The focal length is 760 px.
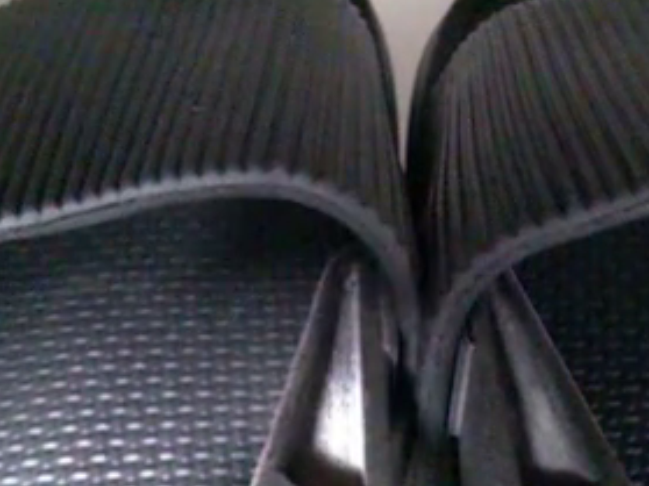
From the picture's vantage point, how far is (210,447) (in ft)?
0.561

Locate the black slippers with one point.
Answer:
(157, 143)

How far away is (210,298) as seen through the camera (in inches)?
7.46

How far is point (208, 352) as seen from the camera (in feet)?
0.602

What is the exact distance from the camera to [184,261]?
0.629 feet

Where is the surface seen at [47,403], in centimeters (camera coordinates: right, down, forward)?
(-6.6, 3.8, 18.2)

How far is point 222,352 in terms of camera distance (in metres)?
0.183

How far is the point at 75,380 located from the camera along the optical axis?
18.5 centimetres

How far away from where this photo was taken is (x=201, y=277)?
19.2 centimetres

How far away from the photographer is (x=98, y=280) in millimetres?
196
